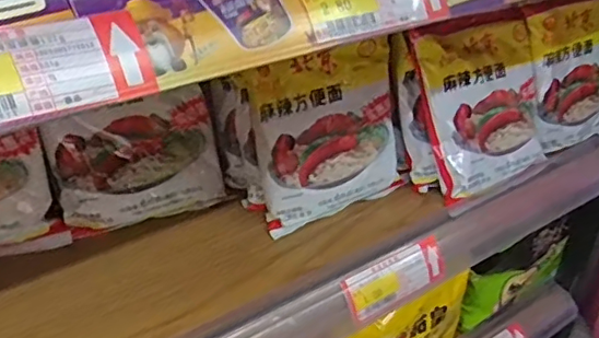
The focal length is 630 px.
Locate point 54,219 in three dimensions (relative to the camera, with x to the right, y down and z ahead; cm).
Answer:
(-19.1, 4.0, 50.8)

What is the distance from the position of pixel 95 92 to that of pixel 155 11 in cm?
4.7

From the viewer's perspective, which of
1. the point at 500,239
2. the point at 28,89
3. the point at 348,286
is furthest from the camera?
the point at 500,239

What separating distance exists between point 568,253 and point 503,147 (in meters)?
0.32

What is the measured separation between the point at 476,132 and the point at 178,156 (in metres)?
0.26

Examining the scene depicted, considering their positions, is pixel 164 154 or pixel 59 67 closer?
pixel 59 67

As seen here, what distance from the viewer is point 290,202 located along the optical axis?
51.7 cm

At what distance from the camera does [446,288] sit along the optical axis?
59.8cm

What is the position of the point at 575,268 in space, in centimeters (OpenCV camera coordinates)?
(37.3, 13.4, 81.3)

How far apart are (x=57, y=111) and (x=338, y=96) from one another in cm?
29.9

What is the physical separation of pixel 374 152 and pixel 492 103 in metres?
0.12

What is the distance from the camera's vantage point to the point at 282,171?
19.83 inches

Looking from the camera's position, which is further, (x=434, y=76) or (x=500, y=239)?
(x=500, y=239)

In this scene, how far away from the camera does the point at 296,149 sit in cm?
50.9

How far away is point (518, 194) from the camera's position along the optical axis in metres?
0.58

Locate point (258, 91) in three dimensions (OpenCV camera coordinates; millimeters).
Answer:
(-30, -58, 483)

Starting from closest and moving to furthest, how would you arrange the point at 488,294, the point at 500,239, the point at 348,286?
1. the point at 348,286
2. the point at 500,239
3. the point at 488,294

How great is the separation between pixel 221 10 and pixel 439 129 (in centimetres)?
29.8

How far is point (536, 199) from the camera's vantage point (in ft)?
1.98

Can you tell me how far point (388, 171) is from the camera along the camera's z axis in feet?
1.85

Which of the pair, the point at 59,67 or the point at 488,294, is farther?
the point at 488,294

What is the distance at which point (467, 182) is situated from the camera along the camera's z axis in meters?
0.55

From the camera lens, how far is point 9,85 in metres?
0.25
